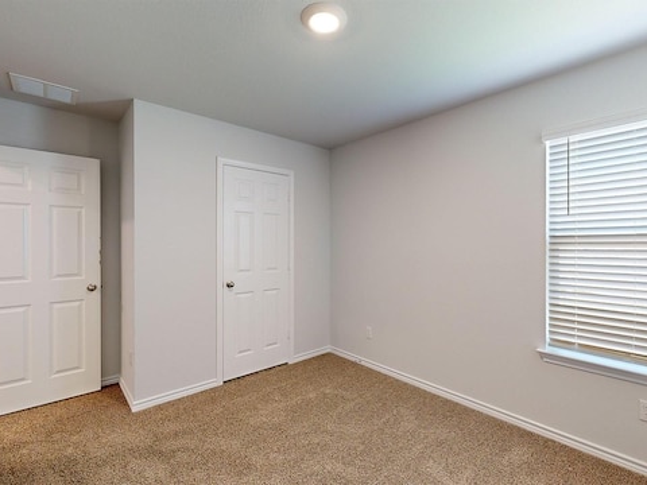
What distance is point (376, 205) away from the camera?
3.49 m

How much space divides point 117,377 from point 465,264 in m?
3.18

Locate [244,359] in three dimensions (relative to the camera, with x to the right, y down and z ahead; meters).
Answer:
(-0.73, 1.11, 3.42)

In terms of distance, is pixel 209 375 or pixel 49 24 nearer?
pixel 49 24

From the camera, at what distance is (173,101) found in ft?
9.21

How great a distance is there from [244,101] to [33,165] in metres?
1.69

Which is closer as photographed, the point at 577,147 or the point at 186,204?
the point at 577,147

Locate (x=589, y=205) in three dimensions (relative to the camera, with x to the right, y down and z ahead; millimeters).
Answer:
(1639, -227, 2078)

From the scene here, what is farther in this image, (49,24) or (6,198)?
(6,198)

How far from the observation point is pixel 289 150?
147 inches

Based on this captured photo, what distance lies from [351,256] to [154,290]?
189 cm

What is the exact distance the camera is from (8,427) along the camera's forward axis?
8.43 feet

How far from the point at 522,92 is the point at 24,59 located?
312cm

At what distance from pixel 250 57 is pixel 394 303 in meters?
2.34

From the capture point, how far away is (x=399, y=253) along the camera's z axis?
10.7 feet

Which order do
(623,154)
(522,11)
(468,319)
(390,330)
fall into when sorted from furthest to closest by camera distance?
(390,330) → (468,319) → (623,154) → (522,11)

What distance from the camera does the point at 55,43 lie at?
2.03 m

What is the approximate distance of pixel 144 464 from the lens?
213 cm

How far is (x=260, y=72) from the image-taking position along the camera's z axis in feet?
7.49

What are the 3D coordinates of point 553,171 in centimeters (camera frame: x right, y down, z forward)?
(151, -46, 223)

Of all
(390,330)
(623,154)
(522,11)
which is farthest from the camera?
(390,330)

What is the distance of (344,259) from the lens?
3.90m

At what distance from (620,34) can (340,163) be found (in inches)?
101
